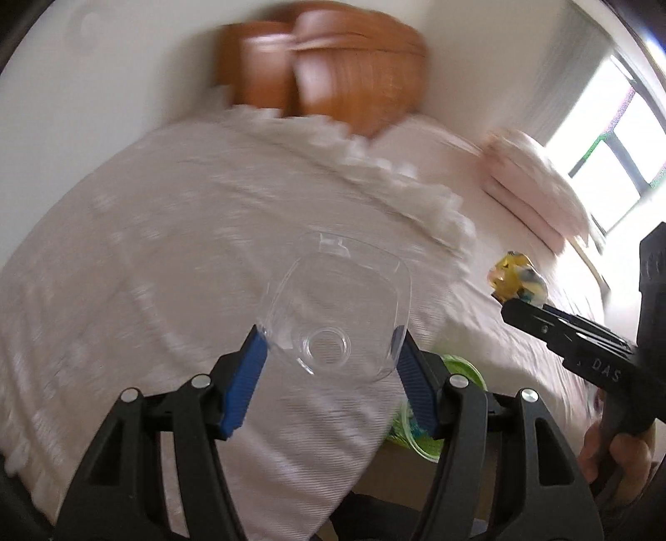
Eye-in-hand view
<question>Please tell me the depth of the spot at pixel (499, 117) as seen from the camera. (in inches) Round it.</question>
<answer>46 inches</answer>
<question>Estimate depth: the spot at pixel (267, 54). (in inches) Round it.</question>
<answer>14 inches</answer>
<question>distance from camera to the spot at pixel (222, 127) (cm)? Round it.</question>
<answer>38 centimetres</answer>
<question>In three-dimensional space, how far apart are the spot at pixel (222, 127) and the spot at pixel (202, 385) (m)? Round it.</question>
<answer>0.45 metres</answer>
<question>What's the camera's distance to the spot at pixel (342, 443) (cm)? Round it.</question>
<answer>18 centimetres</answer>
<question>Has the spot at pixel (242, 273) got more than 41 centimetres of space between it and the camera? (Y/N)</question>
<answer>N</answer>
